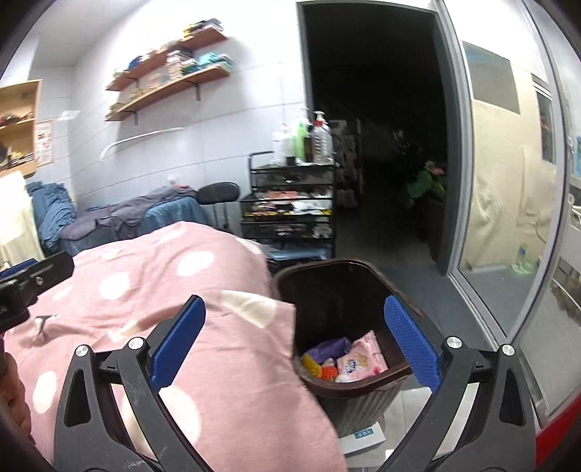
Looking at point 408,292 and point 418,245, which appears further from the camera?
point 418,245

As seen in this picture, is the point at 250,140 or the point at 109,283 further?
the point at 250,140

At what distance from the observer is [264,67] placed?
1.112 m

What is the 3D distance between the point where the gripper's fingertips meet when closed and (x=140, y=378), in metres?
0.097

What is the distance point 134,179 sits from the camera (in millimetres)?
1557

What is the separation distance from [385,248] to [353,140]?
180.3 centimetres

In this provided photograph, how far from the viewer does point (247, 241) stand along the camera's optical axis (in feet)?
1.847

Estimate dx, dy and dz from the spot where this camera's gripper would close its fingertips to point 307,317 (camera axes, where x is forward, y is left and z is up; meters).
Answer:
(0.360, -0.028, -0.155)

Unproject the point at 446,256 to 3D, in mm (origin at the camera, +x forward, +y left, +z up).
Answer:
(1381, -1119, -160)

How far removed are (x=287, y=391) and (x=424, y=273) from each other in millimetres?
1673

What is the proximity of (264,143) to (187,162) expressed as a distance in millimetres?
610

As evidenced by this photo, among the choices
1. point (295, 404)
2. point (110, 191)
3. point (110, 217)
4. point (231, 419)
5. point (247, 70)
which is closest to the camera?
point (231, 419)

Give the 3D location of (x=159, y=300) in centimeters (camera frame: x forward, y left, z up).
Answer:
(31.1, 22.5, -11.0)

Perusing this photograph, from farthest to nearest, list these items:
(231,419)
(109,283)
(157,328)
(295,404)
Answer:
(109,283)
(295,404)
(231,419)
(157,328)

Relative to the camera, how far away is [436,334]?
68 mm

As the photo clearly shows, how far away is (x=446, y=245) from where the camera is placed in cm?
137.7

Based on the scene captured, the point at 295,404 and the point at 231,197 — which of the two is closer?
the point at 295,404

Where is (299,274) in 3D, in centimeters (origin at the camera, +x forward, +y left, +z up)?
(46.2, -1.0, -8.3)

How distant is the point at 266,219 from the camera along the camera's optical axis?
30.93 inches

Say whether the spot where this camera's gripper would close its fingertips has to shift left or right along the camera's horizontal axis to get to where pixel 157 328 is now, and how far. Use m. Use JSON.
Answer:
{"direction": "left", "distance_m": 0.059}

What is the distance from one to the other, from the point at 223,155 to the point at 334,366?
4.471ft

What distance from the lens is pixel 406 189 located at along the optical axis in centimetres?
190.8

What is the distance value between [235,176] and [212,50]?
3.209 ft

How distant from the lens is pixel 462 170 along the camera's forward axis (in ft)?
3.603

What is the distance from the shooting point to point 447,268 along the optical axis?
136.1cm

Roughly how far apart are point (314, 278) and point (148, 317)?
33.7cm

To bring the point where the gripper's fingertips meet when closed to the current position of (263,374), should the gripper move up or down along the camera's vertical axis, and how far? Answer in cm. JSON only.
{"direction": "down", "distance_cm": 9.1}
